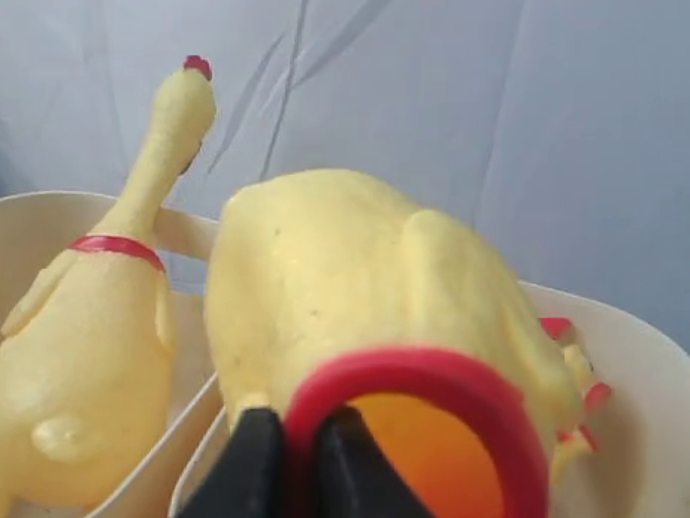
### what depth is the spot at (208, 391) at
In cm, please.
27.6 centimeters

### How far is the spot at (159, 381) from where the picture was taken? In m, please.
0.330 meters

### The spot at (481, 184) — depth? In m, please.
0.502 meters

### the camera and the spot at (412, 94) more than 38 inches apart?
no

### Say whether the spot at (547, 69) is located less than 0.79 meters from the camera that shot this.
yes

